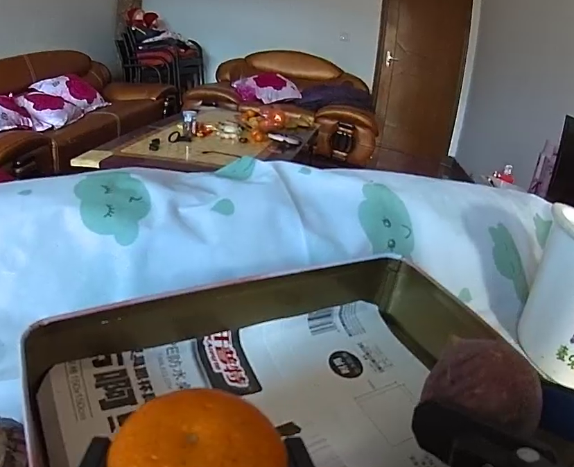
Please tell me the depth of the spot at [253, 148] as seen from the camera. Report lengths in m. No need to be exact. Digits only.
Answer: 1.8
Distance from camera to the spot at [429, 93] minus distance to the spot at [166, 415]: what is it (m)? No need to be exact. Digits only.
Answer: 4.0
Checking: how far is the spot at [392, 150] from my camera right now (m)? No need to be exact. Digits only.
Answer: 4.4
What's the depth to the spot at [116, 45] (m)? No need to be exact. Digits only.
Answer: 3.8
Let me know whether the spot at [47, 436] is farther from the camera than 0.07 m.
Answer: Yes.
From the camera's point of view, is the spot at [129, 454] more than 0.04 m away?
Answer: Yes.
